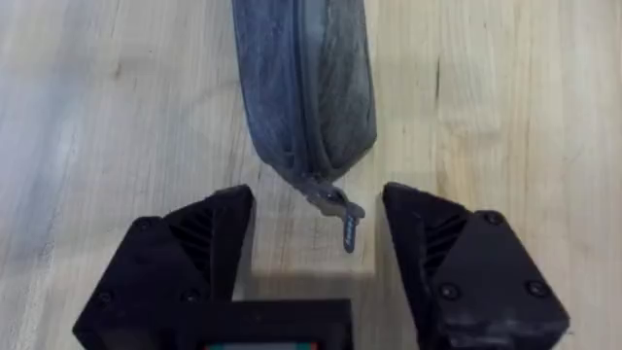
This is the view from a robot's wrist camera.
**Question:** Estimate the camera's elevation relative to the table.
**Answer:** 8.8 inches

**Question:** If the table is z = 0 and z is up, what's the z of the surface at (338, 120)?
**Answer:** 2.4 inches

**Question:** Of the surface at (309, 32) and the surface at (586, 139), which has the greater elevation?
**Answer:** the surface at (309, 32)

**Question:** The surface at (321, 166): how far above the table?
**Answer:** 2.0 inches

